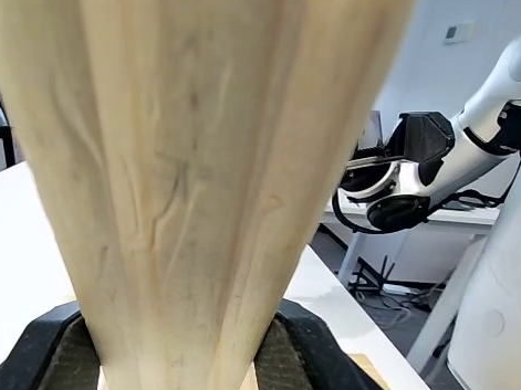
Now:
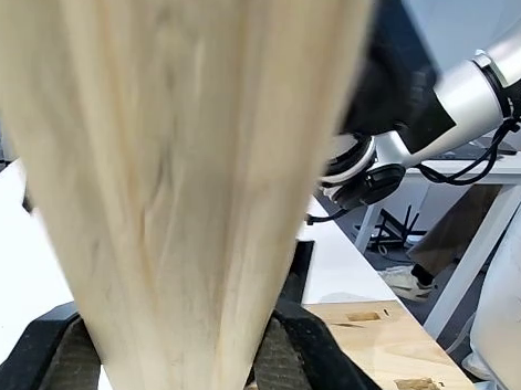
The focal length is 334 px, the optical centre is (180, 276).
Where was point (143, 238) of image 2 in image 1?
moved
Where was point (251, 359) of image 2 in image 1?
on the gripper
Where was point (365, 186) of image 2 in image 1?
moved
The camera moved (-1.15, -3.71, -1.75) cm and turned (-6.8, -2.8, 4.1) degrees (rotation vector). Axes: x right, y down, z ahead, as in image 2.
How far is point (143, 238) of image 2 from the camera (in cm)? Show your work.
In image 1: it moved, so can't triangulate
Estimated depth ≈ 5.5 cm
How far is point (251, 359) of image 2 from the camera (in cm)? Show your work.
In image 1: it moves with the camera, so can't triangulate
Estimated depth ≈ 8.7 cm
